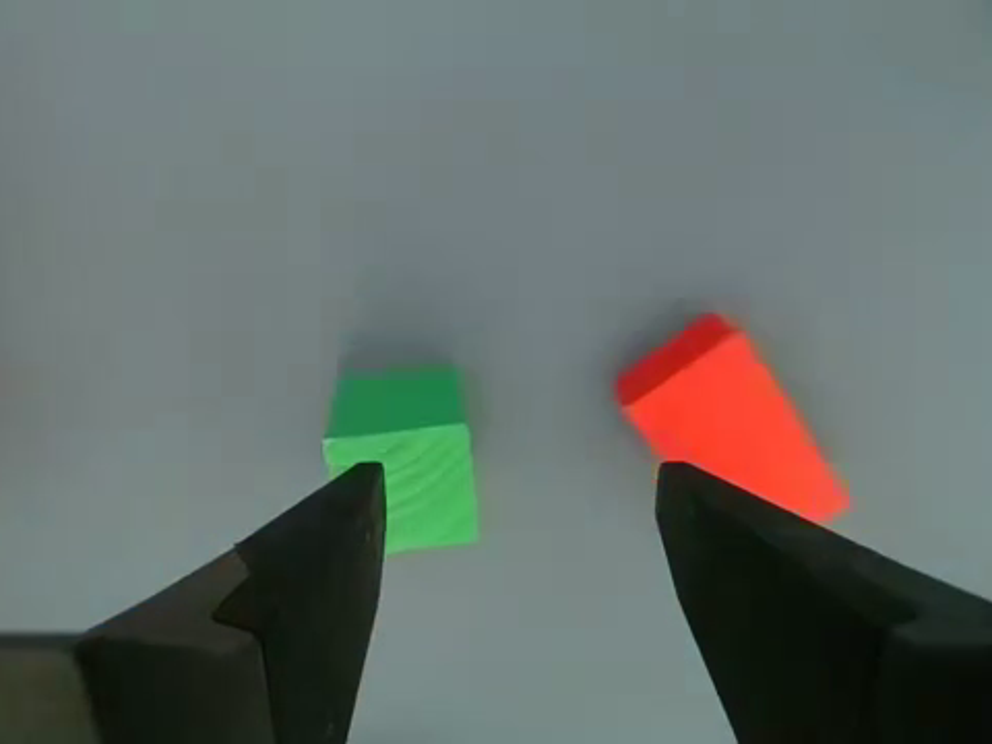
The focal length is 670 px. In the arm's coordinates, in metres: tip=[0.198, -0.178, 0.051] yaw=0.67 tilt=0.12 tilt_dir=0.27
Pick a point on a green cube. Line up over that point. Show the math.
Green cube: pixel (399, 453)
Spot straight below the gripper: (467, 347)
Offset right in the picture: about -0.018 m
Offset up in the picture: about -0.014 m
Picture right, in the arm's axes = (cos(yaw), sin(yaw)) = (cos(0.67), sin(0.67)) = (0.784, 0.621)
Picture up, in the arm's axes = (-sin(yaw), cos(yaw)) = (-0.621, 0.784)
Move = offset right * picture right + offset up * picture up = -0.018 * (0.784, 0.621) + (-0.014) * (-0.621, 0.784) = (-0.005, -0.022) m
Goal = tip + move = (0.198, -0.178) + (-0.005, -0.022) = (0.193, -0.200) m
Distance to move = sqrt((-0.005)^2 + (-0.022)^2) = 0.023 m
Lined up before moving (within 0.02 m)? 0.023 >= 0.02, so no
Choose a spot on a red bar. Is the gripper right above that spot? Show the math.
Red bar: pixel (732, 420)
Spot straight below the gripper: (467, 347)
Offset right in the picture: about 0.066 m
Offset up in the picture: about -0.017 m
Picture right, in the arm's axes = (cos(yaw), sin(yaw)) = (cos(0.67), sin(0.67)) = (0.784, 0.621)
Picture up, in the arm's axes = (-sin(yaw), cos(yaw)) = (-0.621, 0.784)
Move = offset right * picture right + offset up * picture up = 0.066 * (0.784, 0.621) + (-0.017) * (-0.621, 0.784) = (0.062, 0.028) m
Goal = tip + move = (0.198, -0.178) + (0.062, 0.028) = (0.260, -0.150) m
Distance to move = sqrt(0.062^2 + 0.028^2) = 0.068 m
Lined up (within 0.02 m)? 0.068 >= 0.02, so no
